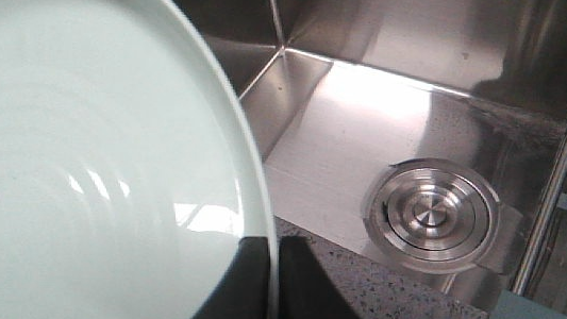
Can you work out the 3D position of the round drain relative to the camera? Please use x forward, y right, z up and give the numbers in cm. (54.8, 16.6, -6.9)
